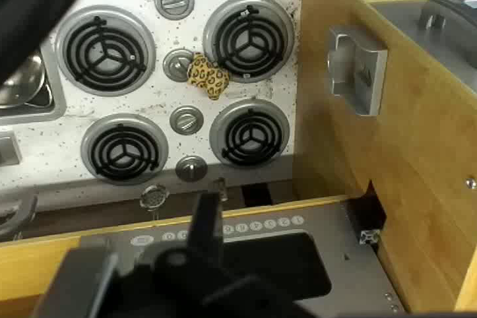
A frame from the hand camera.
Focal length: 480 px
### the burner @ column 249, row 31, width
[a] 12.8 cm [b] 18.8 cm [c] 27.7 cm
a

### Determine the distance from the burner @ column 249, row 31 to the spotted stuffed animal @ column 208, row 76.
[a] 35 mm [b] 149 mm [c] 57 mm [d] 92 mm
d

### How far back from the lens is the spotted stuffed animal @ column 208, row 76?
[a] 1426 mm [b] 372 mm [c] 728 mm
c

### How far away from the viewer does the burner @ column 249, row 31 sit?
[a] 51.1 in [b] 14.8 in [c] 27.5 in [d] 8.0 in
c

